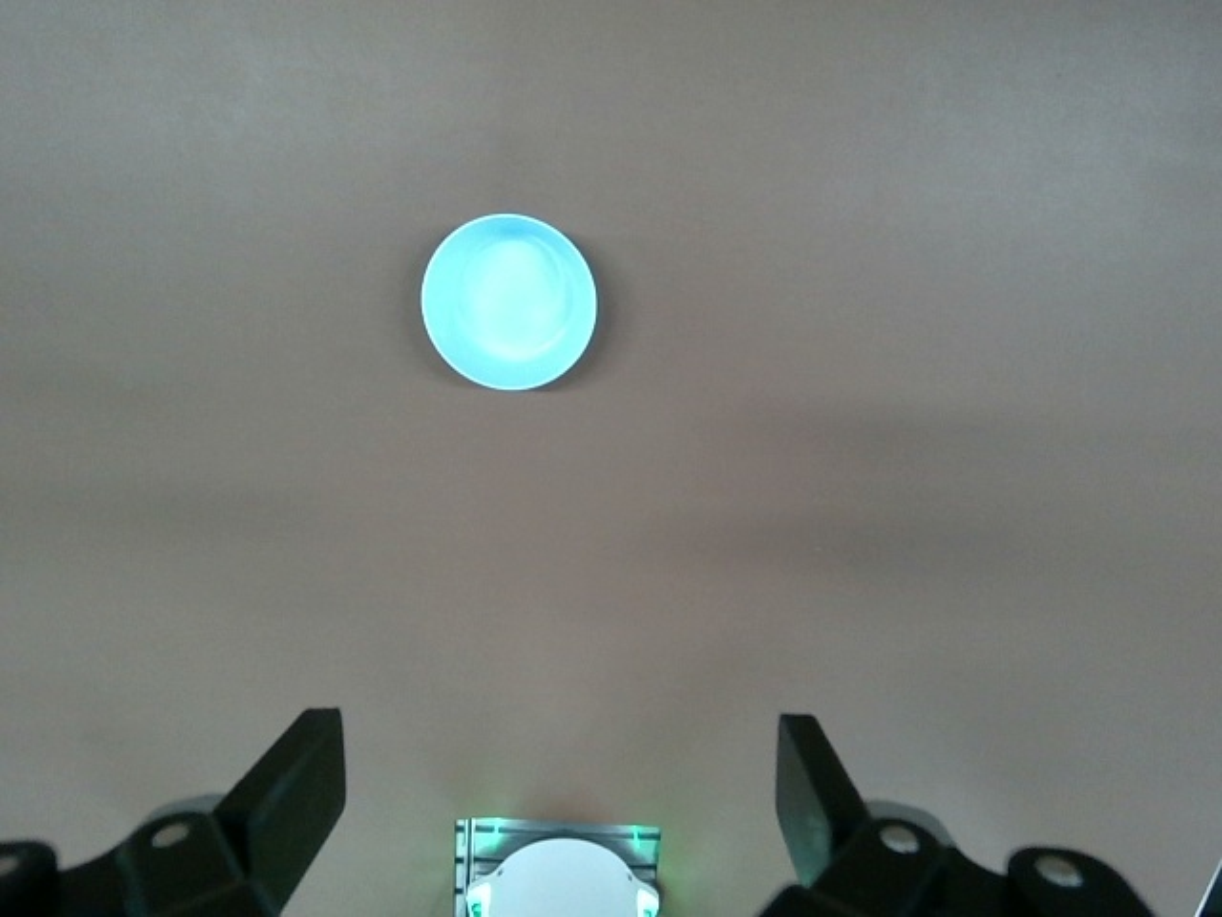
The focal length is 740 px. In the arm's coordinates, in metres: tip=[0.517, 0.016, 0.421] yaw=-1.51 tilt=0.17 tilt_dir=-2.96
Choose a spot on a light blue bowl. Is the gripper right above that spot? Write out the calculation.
Light blue bowl: pixel (506, 295)
Spot straight below the gripper: (584, 382)
Offset right in the picture ≈ -0.055 m
Offset up in the picture ≈ 0.066 m
Picture right, in the arm's axes = (cos(yaw), sin(yaw)) = (cos(-1.51), sin(-1.51)) = (0.061, -0.998)
Picture up, in the arm's axes = (-sin(yaw), cos(yaw)) = (0.998, 0.061)
Move = offset right × picture right + offset up × picture up = -0.055 × (0.061, -0.998) + 0.066 × (0.998, 0.061) = (0.063, 0.059) m
Target = tip + move = (0.517, 0.016) + (0.063, 0.059) = (0.580, 0.075) m
Distance to move = √(0.063² + 0.059²) = 0.086 m
Lined up (within 0.02 m)? 0.086 ≥ 0.02, so no
